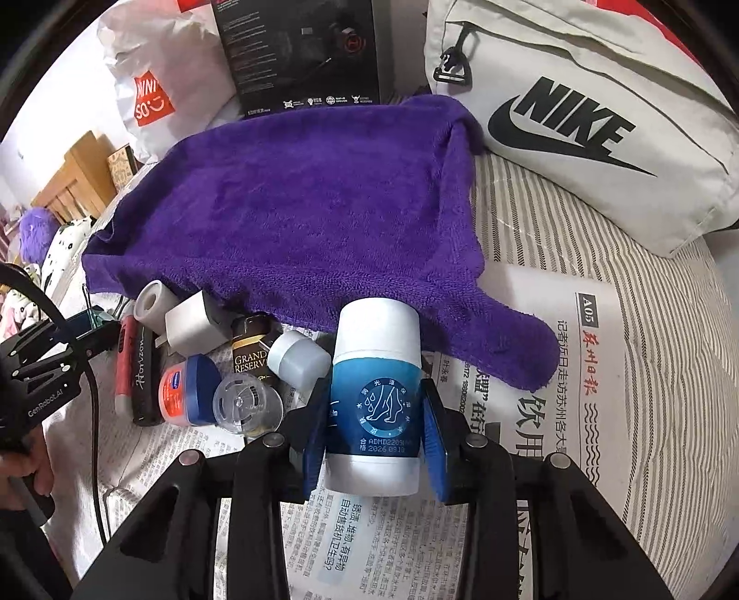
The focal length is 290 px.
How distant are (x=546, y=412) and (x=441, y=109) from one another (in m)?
0.241

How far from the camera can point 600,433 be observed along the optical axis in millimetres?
100

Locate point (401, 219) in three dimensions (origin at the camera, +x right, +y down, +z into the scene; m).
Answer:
(0.016, -0.061, 0.174)

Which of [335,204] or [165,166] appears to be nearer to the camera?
[335,204]

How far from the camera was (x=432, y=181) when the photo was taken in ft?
0.627

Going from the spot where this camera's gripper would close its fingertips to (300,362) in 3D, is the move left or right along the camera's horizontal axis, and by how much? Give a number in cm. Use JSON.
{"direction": "left", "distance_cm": 3.3}

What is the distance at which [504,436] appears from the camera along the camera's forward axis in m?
0.110

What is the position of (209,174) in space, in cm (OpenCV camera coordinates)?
(-17.9, -15.1, 24.2)

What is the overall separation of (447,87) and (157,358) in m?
0.313

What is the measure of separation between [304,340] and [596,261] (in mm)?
199

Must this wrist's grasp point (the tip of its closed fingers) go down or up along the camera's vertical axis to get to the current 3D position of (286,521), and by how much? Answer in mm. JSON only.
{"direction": "down", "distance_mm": 56}

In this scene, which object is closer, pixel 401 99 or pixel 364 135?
pixel 364 135

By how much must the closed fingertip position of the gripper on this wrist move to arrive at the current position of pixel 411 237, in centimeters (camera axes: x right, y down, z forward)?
(2.0, -8.3, 3.6)

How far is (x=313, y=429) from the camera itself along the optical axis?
0.261 ft

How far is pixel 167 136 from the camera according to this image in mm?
275

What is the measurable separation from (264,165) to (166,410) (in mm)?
225

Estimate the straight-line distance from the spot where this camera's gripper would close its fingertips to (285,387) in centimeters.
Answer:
4.6

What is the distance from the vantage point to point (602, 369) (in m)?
0.114

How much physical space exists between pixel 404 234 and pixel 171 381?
6.17 inches

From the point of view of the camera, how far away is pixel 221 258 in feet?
0.570

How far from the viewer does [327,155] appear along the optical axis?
0.224m

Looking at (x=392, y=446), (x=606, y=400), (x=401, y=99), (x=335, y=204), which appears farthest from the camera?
(x=401, y=99)

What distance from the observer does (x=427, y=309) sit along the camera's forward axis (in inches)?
4.31

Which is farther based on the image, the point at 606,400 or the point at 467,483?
the point at 606,400

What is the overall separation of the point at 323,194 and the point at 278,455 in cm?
18.1

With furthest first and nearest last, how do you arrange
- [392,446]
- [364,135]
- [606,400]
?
[364,135] → [606,400] → [392,446]

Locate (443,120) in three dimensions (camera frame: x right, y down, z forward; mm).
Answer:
(56, -163, 193)
